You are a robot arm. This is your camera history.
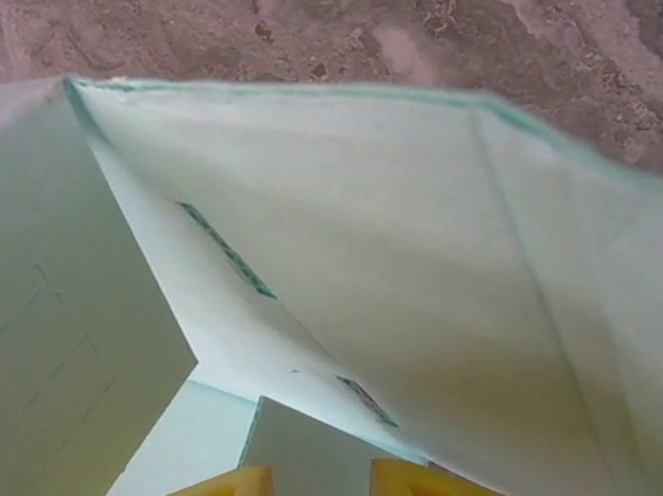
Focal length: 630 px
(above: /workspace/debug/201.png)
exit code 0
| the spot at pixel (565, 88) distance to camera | 7.5 inches |
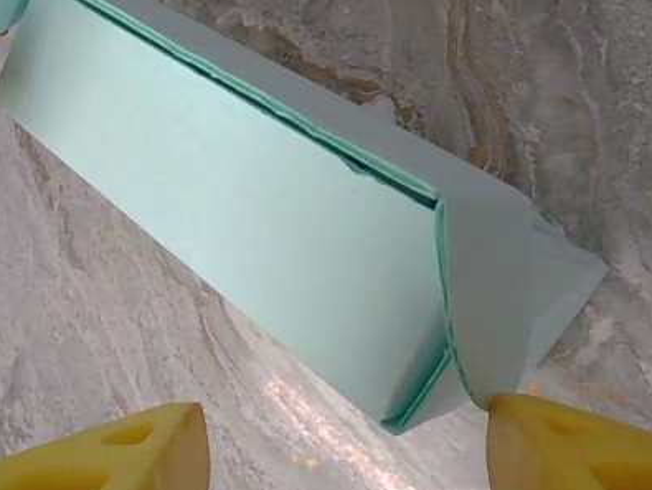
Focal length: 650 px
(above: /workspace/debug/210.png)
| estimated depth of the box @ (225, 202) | 5.3 inches |
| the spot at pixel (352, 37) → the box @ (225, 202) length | 5.3 inches |
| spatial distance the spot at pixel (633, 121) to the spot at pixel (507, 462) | 5.6 inches |
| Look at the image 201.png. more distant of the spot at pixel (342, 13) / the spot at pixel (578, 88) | the spot at pixel (342, 13) |
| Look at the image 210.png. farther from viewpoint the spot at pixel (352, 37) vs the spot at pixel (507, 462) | the spot at pixel (352, 37) |
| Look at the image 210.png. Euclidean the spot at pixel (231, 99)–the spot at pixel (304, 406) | 5.8 inches |
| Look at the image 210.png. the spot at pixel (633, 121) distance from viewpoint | 7.6 inches |
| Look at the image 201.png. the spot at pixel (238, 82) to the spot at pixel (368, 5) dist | 2.4 inches |
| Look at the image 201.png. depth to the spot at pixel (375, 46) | 8.8 inches |
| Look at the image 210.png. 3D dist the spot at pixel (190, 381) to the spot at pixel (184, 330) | 0.8 inches |
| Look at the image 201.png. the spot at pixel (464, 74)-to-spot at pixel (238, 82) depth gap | 1.8 inches |
